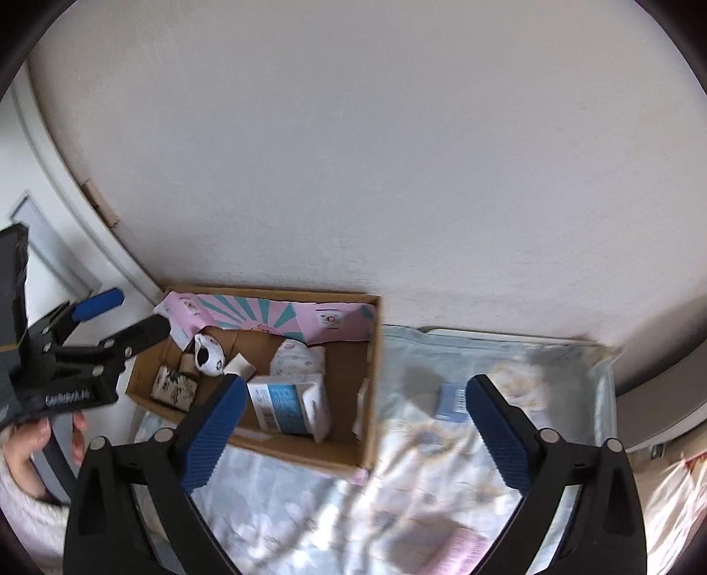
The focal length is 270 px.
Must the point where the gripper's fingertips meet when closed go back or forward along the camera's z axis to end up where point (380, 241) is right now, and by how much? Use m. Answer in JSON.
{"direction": "forward", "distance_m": 0.082}

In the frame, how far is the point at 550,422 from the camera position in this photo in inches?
9.06

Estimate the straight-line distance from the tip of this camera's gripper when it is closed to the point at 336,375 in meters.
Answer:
0.186

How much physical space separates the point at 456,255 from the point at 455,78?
0.134 m

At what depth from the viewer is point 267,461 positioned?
261mm

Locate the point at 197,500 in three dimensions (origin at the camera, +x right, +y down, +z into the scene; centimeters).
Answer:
(-19.9, 26.0, 23.1)

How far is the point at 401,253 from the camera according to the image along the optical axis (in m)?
0.216

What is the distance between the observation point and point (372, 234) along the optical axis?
0.207 meters

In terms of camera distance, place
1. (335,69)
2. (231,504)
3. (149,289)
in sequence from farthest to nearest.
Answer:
(149,289), (231,504), (335,69)

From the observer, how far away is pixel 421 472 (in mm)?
235

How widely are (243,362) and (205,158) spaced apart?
0.240 m

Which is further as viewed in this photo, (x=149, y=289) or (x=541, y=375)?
(x=149, y=289)

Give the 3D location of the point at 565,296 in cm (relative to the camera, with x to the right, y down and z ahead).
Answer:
(20.3, -0.2, 19.9)

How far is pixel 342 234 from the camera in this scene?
0.704ft

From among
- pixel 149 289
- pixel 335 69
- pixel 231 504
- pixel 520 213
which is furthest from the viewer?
pixel 149 289

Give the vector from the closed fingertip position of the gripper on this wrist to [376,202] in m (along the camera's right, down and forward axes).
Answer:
(0.016, -0.104, 0.052)

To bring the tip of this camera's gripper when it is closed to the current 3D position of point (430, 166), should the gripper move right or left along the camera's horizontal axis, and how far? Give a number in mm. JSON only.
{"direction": "right", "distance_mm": 47}

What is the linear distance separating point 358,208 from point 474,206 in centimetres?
8.3

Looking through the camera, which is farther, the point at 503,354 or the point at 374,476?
the point at 503,354

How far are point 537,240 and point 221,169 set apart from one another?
0.251 metres

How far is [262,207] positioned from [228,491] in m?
0.320

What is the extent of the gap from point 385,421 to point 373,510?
0.103 metres

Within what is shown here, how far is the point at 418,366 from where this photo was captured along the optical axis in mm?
304

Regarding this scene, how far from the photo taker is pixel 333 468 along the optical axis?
0.174m

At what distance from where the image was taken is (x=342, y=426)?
271mm

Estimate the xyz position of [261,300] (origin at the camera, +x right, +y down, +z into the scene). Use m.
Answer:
(-0.100, 0.003, 0.286)
